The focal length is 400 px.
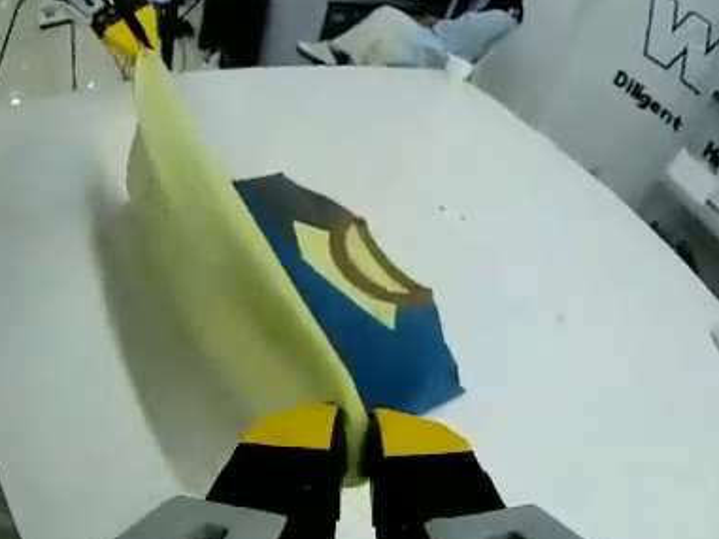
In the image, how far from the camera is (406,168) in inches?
23.89

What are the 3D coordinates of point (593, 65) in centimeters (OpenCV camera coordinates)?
(151.9, -125.6, 198.5)

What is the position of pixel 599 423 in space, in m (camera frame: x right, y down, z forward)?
(0.276, 0.186, 0.381)

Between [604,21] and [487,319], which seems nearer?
[487,319]

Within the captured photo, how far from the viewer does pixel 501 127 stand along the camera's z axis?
2.903 ft

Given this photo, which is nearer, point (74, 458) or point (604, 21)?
point (74, 458)

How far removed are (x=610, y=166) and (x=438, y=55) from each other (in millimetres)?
1359

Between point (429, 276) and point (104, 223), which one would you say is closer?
point (104, 223)

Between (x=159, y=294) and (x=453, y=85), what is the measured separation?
934mm

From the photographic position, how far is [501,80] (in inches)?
92.01

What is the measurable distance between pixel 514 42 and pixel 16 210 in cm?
268.1

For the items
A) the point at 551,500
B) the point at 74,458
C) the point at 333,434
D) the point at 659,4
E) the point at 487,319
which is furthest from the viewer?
the point at 659,4

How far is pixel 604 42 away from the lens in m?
1.865

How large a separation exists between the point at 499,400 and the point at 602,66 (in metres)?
2.529

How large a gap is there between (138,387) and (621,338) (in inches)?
23.57

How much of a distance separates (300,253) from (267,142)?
0.722 feet

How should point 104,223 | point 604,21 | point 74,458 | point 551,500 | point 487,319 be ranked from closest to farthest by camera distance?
point 74,458 → point 551,500 → point 104,223 → point 487,319 → point 604,21

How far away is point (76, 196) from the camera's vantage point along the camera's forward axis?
0.370 metres

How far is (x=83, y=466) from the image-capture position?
0.216 meters

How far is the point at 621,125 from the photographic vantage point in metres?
2.011

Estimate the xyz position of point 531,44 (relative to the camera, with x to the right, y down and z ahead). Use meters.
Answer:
(1.118, -1.404, 2.082)

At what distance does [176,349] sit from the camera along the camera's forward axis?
1.012ft

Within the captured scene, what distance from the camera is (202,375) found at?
0.302 meters
